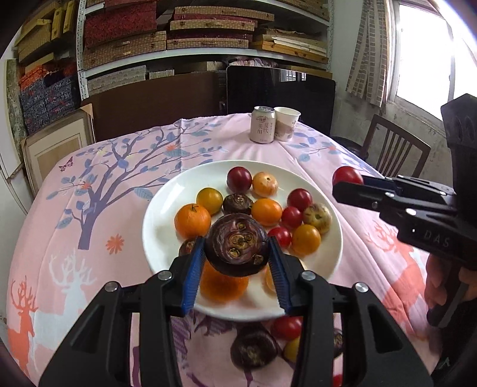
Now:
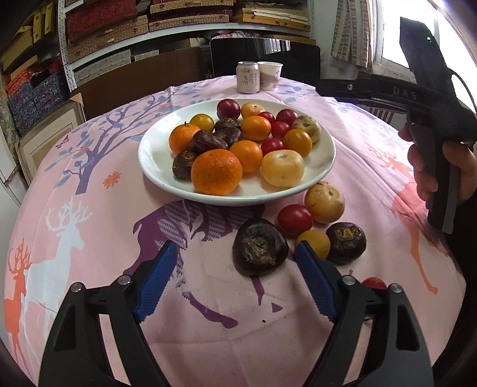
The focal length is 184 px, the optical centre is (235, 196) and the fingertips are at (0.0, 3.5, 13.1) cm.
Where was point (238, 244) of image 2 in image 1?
[236, 349]
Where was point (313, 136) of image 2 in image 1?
[323, 229]
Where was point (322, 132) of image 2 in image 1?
[332, 220]
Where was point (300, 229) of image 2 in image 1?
[292, 337]
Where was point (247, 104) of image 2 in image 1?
[260, 174]
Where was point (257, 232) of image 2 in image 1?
[253, 342]
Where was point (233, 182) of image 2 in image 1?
[237, 294]
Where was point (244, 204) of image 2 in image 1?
[244, 321]
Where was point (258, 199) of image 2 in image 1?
[256, 318]
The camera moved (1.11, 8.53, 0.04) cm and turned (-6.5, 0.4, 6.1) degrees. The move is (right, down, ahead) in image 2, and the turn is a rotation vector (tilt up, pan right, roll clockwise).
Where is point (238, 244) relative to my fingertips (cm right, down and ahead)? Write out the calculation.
In image 1: (236, 349)
Lens distortion: too large to triangulate
Depth ≈ 13.6 cm
Right of the camera = (x − centre x) × depth / focal length = (238 − 235) × 13.6 / 184 = 0.2 cm
Down from the camera = (y − centre y) × depth / focal length = (244 − 196) × 13.6 / 184 = 3.5 cm
From the fingertips = (right, down, depth) − fingertips = (0.2, 3.5, 13.6) − (0.0, 3.5, 13.1) = (0.2, 0.0, 0.5) cm
Would closing now pinch that exact spot? yes
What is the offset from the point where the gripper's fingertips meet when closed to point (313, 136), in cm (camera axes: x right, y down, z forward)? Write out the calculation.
In image 1: (323, 229)
Lens distortion: too large to triangulate
Depth ≈ 21.9 cm
Right of the camera ≈ 10.3 cm
Down from the camera ≈ -7.9 cm
From the fingertips = (right, down, depth) − fingertips = (10.3, -7.9, 21.9) − (0.0, 3.5, 13.1) = (10.3, -11.4, 8.8) cm
Would closing now pinch that exact spot? no
